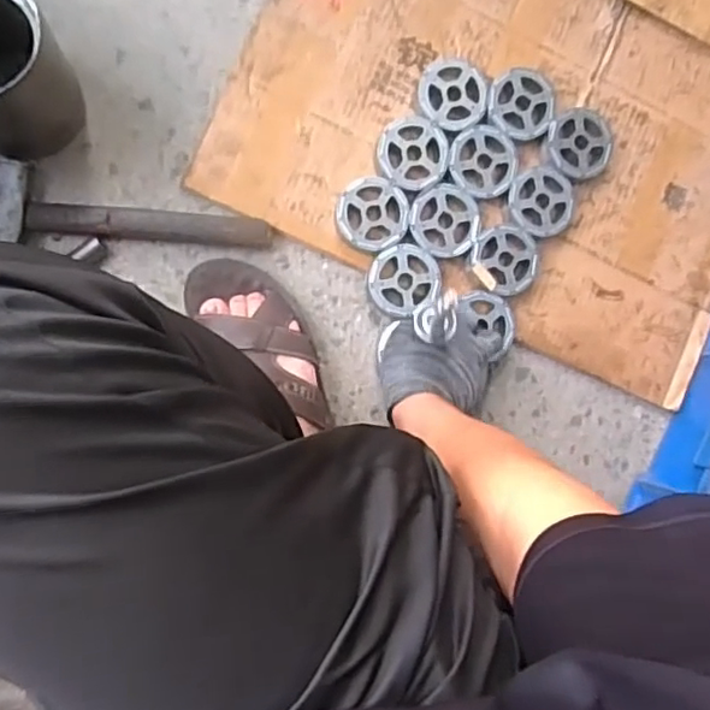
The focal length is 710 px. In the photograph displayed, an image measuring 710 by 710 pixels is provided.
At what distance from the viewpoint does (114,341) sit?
0.30m

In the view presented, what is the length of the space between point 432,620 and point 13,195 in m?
0.58

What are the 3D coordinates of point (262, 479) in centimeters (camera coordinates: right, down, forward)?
(-4.3, 5.9, 33.7)

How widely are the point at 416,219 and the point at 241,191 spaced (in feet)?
0.62

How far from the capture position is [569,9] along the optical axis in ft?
2.68

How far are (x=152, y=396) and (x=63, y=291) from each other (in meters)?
0.06

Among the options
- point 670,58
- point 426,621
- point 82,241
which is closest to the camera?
point 426,621

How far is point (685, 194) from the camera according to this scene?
841mm

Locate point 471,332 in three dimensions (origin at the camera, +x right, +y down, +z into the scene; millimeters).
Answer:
(116, -22, 716)

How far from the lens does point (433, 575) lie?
376 mm

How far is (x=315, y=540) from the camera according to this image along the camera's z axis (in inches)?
13.56

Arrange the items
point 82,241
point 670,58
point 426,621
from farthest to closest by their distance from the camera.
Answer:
point 670,58, point 82,241, point 426,621

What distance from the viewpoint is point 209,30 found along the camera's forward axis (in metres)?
0.76

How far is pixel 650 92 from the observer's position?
83.5 centimetres

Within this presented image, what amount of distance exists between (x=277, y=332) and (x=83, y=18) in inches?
15.03

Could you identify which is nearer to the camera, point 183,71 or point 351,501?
point 351,501

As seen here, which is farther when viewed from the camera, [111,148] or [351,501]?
[111,148]

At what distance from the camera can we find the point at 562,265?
2.680ft

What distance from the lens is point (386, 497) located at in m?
0.38

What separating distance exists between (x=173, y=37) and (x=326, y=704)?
0.68 meters

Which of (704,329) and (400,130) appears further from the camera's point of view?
(704,329)

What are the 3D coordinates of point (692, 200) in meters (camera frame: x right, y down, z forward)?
(0.398, -0.182, 0.842)
